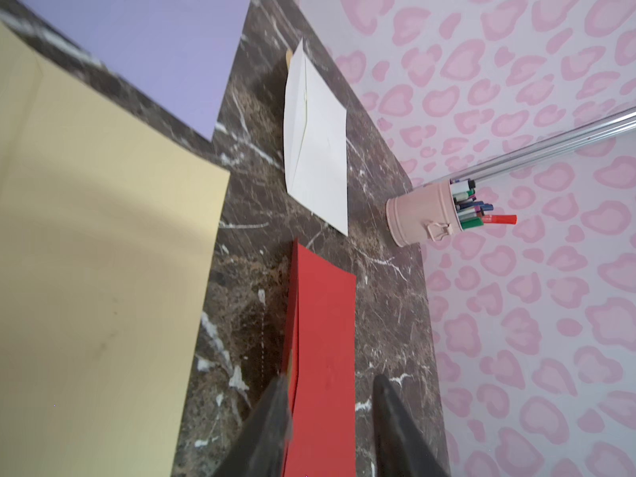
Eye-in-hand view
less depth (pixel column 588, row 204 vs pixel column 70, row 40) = pixel column 70, row 40
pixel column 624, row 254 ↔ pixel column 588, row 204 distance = 0.113 m
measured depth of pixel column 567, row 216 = 0.554 m
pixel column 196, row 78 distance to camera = 0.210 m
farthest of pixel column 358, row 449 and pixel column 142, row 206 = pixel column 358, row 449
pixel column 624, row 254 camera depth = 0.481 m
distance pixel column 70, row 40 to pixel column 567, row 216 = 0.791 m
